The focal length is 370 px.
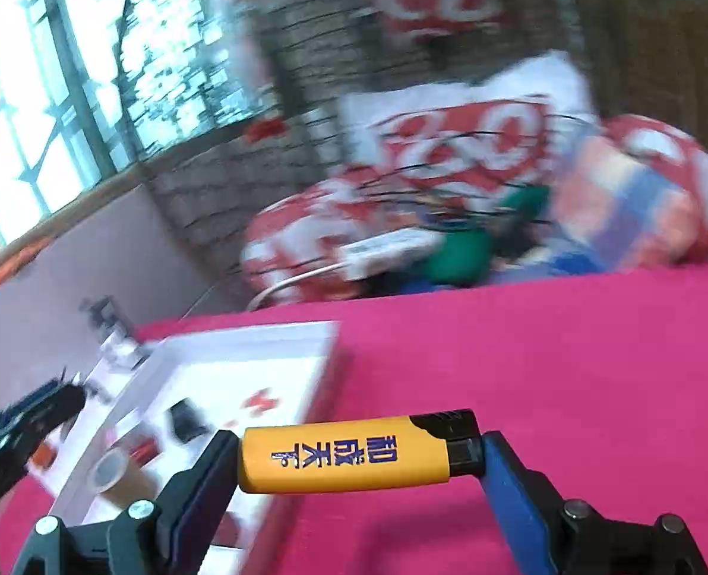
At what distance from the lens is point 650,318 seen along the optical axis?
0.243 m

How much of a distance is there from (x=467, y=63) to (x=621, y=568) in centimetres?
97.5

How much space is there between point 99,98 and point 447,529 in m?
0.979

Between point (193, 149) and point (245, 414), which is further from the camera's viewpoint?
point (193, 149)

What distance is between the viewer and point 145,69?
480 millimetres

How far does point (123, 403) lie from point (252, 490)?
345 mm

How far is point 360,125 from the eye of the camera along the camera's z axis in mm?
782

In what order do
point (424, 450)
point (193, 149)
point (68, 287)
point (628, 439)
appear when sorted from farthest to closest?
point (193, 149)
point (68, 287)
point (628, 439)
point (424, 450)

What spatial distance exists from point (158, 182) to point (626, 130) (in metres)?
0.671

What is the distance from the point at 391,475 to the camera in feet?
0.309

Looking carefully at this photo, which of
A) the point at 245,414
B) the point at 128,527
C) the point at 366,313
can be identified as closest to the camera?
the point at 128,527

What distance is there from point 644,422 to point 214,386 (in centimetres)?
39.9

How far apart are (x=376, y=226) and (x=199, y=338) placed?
0.311 metres

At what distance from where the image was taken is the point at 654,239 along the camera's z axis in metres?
0.281

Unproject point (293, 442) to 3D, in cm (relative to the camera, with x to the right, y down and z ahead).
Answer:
(-1.8, 4.6, 10.1)

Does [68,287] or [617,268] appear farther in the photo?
[68,287]

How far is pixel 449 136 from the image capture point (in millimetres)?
681

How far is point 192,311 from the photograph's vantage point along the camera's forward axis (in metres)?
0.742

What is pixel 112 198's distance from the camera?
59.6 cm

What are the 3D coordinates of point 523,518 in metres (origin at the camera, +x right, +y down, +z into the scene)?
(0.040, 0.053, 0.066)

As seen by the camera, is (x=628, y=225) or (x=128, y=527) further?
(x=628, y=225)

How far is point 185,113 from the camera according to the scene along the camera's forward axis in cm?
57.7

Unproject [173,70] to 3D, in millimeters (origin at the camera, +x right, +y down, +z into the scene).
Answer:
(-334, -419, 537)
